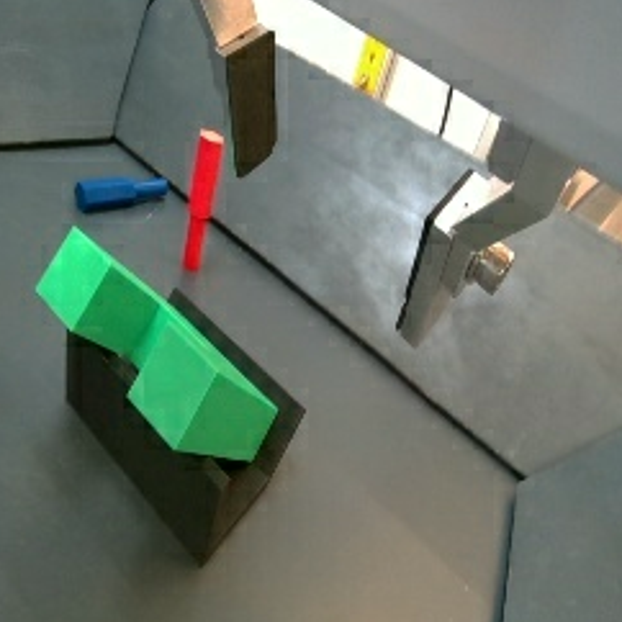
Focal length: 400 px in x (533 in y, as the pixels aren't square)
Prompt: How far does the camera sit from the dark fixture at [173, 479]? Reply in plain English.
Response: The photo places the dark fixture at [173, 479] at a depth of 203 millimetres.

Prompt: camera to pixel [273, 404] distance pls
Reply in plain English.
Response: Measured from the camera, pixel [273, 404] is 254 millimetres away.

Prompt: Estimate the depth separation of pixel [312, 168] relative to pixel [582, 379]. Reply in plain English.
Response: Compared with pixel [582, 379], pixel [312, 168] is farther from the lens by 98 millimetres.

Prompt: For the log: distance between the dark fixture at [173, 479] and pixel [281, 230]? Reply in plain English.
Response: From the dark fixture at [173, 479] to pixel [281, 230] it is 278 millimetres.

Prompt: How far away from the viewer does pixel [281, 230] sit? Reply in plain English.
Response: The depth of pixel [281, 230] is 445 millimetres.

